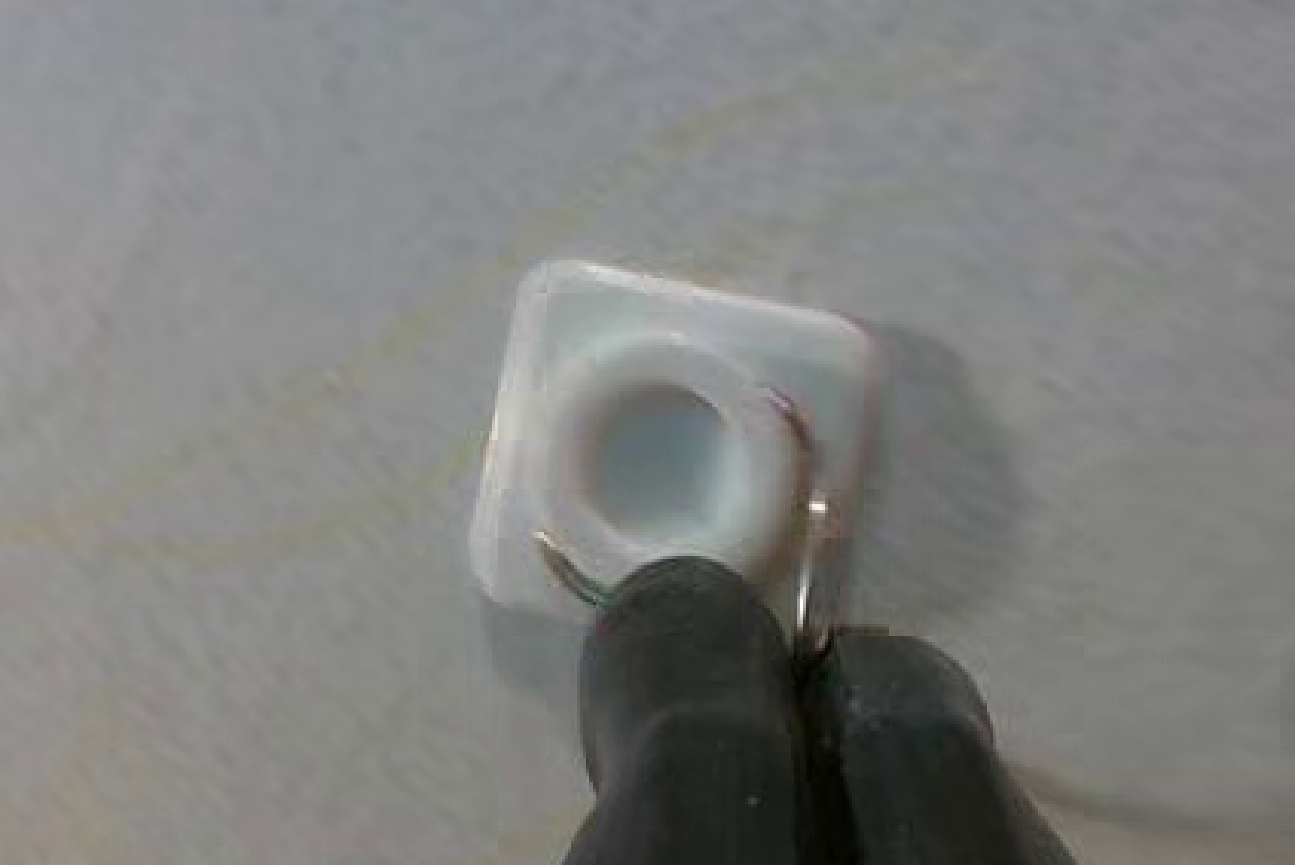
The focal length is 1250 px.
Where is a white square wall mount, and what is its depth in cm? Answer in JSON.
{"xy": [676, 420], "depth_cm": 14.4}
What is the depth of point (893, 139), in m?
0.143
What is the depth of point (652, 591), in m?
0.112
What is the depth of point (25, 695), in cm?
17.1
